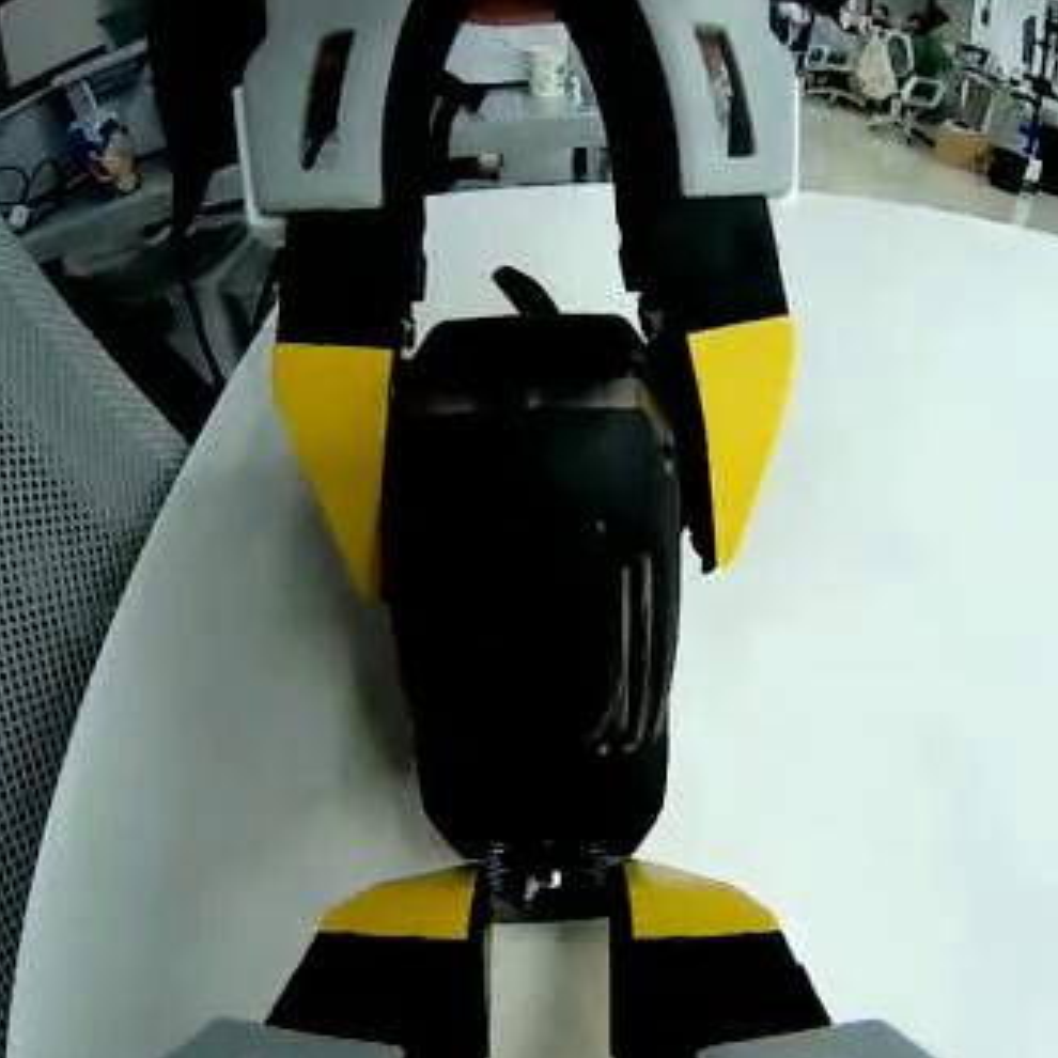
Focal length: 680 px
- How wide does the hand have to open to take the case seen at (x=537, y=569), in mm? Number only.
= 44
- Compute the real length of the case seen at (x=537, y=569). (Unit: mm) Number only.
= 87
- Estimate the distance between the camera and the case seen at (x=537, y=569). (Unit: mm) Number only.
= 91
